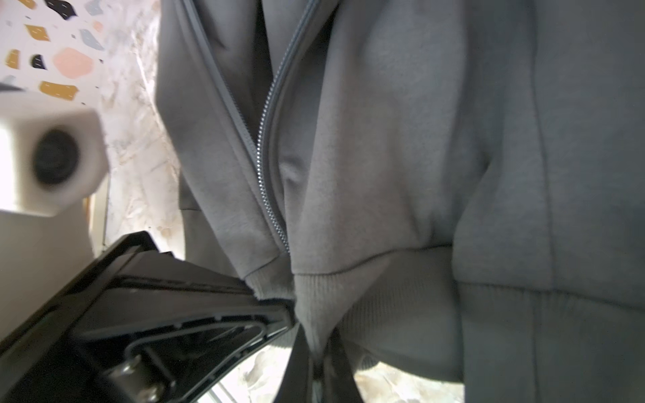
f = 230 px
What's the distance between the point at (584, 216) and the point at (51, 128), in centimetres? Approx. 16.8 cm
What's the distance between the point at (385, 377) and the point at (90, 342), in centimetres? Approx. 14.8 cm
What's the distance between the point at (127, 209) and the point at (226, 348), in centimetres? Approx. 38.0 cm
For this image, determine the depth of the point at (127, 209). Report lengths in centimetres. Approx. 37.3 cm
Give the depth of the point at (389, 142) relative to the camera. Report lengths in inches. Approx. 3.9 in
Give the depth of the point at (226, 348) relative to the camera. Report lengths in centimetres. Approx. 11.0 cm
